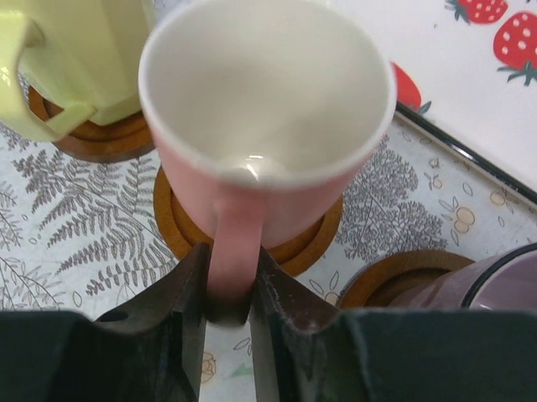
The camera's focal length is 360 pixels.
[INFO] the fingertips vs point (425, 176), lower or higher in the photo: lower
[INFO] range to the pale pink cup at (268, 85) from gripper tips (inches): 2.8
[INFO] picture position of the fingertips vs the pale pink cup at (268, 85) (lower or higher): lower
